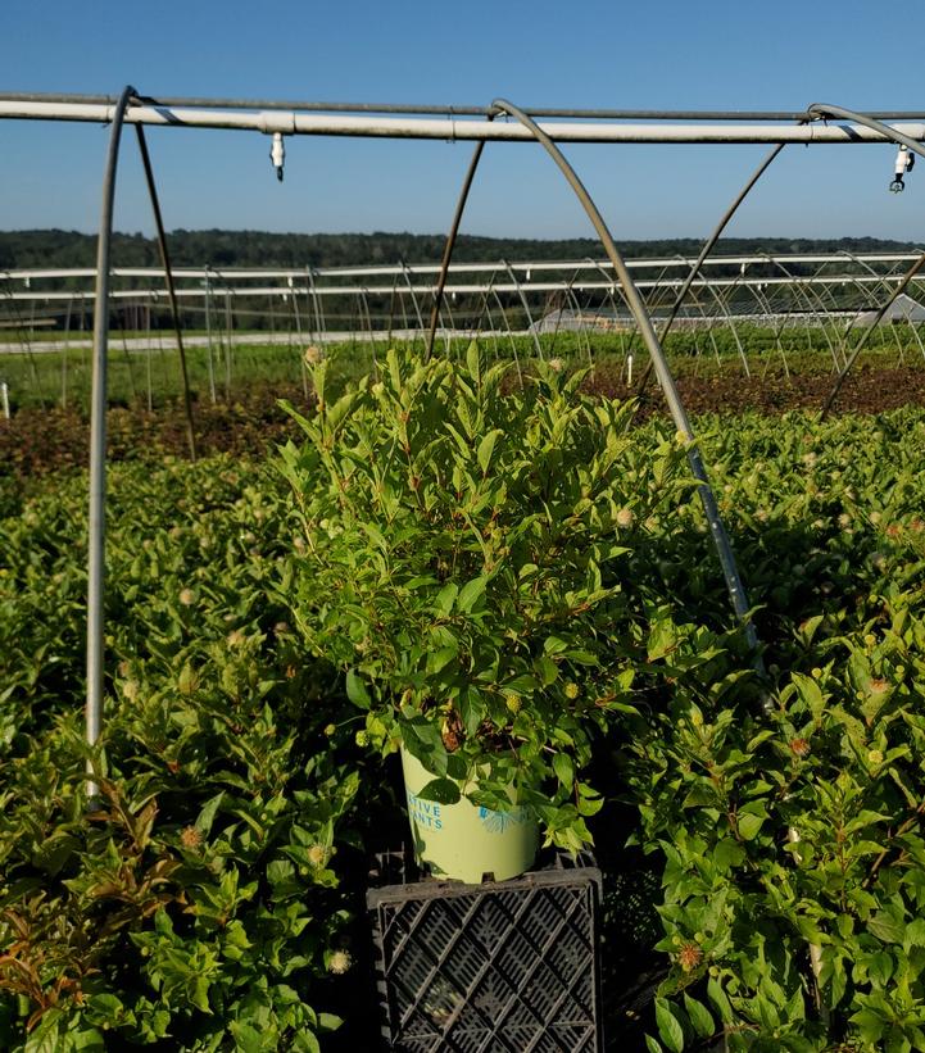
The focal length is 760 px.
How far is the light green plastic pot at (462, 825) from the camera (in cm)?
146.8
